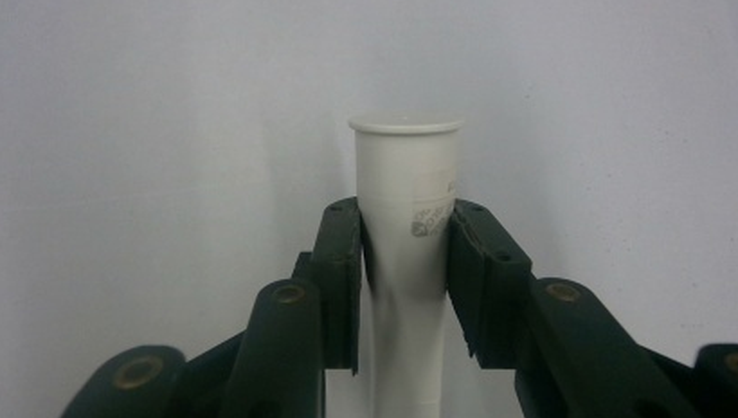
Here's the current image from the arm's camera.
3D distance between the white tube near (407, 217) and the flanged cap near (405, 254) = 1 centimeter
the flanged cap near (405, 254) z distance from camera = 9 centimeters
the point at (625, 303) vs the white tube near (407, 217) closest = the white tube near (407, 217)
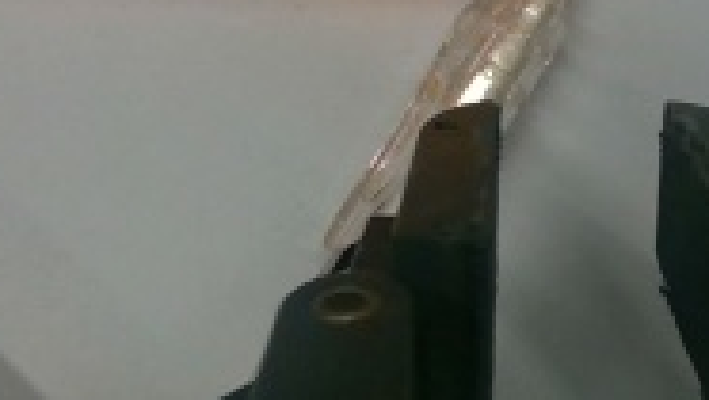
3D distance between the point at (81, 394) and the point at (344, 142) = 5 centimeters
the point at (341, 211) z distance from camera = 13 centimeters
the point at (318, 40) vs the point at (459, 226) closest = the point at (459, 226)
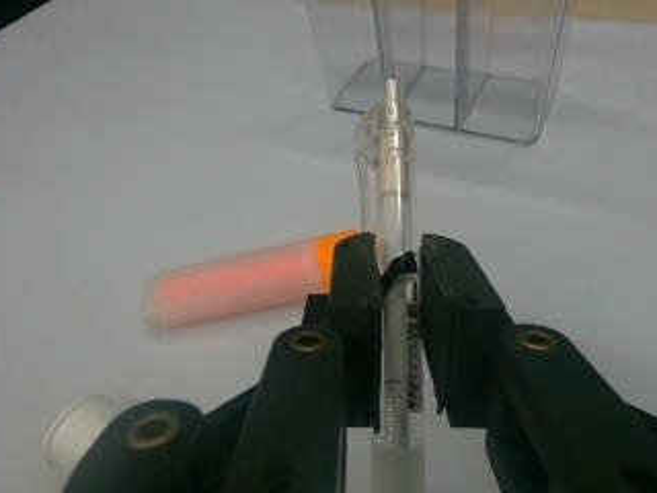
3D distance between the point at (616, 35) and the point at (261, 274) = 27 centimeters
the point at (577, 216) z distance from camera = 20 centimeters
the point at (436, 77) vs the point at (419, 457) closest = the point at (419, 457)
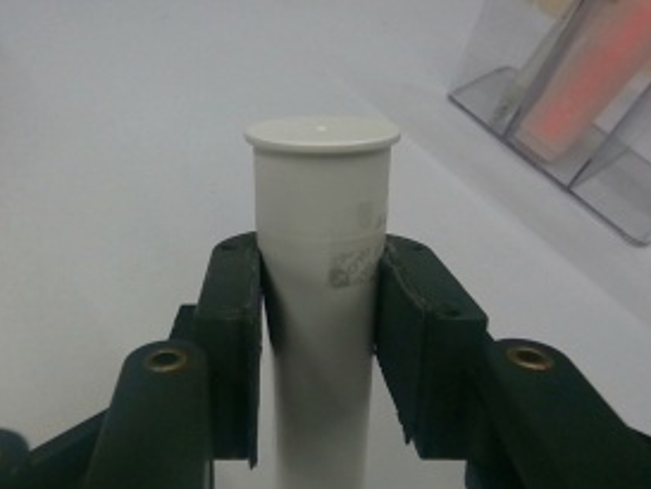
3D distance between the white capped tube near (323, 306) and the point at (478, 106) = 23 centimeters
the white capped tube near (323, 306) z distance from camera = 9 centimeters
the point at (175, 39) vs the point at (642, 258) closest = the point at (642, 258)
